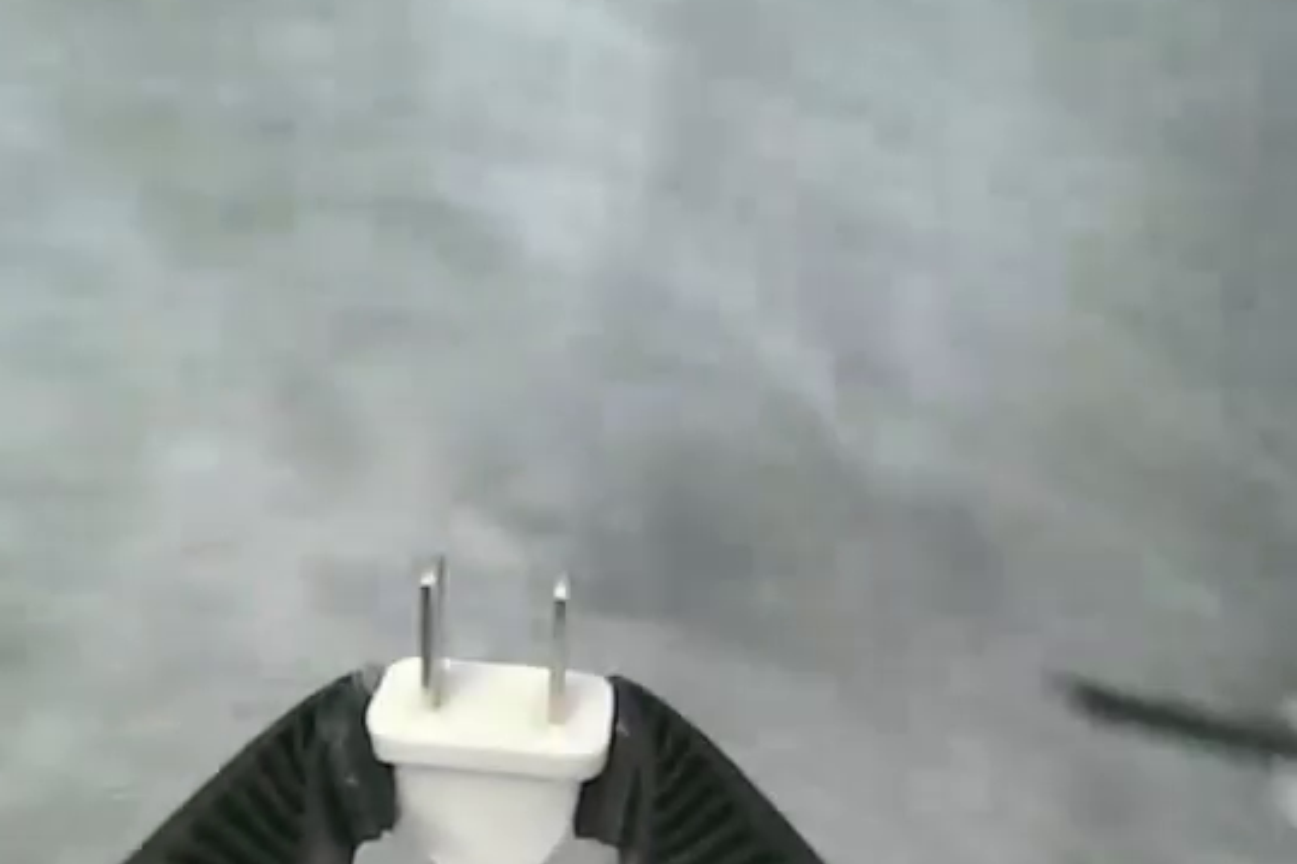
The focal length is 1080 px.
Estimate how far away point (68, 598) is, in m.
0.158
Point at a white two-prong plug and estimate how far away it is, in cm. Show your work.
Pixel: (492, 744)
Edges: (369, 725), (574, 809)
Span in the image = √((574 - 369)² + (809 - 725)²) = 222 px
True span ≈ 2.4 cm
Distance from the camera = focal length · true span / span in the image = 1080 · 2.4 / 222 = 11.7 cm
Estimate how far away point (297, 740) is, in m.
0.115
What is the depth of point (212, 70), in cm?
13.3
